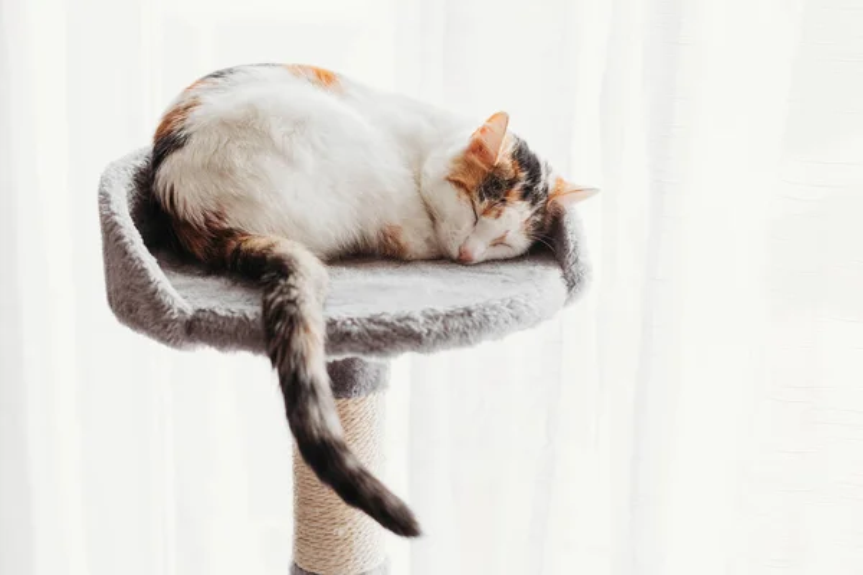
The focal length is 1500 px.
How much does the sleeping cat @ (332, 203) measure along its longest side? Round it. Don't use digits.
forty-four centimetres
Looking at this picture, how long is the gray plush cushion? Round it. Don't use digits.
thirty-seven centimetres
